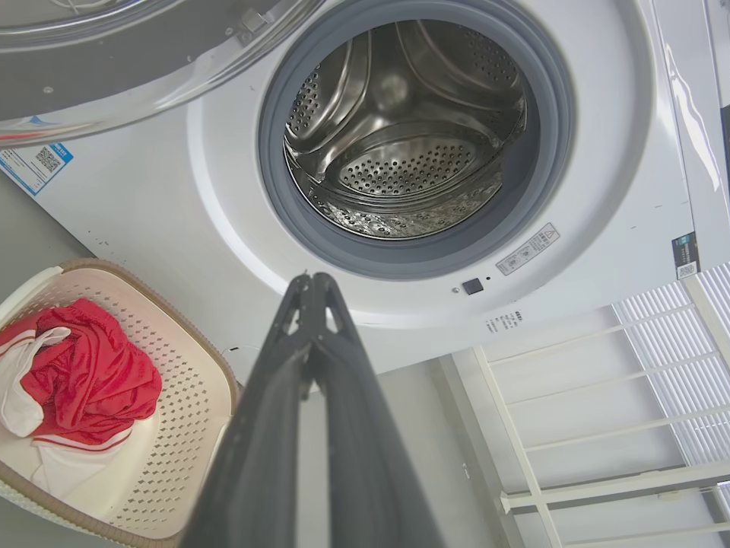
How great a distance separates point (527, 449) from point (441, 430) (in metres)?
0.580

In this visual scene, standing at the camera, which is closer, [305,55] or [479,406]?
[305,55]

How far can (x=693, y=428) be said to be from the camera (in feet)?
5.277

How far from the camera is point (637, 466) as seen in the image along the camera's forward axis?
5.537 feet

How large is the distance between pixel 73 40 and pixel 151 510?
1.616ft

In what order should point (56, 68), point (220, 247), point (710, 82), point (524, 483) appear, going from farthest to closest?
point (524, 483) > point (220, 247) > point (710, 82) > point (56, 68)

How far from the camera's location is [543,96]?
1.269 ft

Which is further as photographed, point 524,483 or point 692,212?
point 524,483

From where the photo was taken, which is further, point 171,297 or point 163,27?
point 171,297

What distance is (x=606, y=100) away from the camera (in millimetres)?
387

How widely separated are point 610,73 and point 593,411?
5.919ft

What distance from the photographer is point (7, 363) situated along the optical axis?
34.4cm

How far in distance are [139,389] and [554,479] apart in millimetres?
1975

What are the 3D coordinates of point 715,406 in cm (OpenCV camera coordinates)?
(138.8, 52.8, 159.4)

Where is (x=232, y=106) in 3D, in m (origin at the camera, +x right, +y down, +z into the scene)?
(-0.151, -0.190, 0.404)

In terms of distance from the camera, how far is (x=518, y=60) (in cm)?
37.3

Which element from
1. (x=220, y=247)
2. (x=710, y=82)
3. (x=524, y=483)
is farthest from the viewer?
(x=524, y=483)

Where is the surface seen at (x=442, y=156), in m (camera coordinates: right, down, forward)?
(0.166, -0.257, 0.834)

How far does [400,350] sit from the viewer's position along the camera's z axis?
607 millimetres

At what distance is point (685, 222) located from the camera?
17.88 inches

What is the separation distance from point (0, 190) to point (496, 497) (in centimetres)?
218.3

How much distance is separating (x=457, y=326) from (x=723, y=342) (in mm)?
1576

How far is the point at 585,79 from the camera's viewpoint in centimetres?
37.6
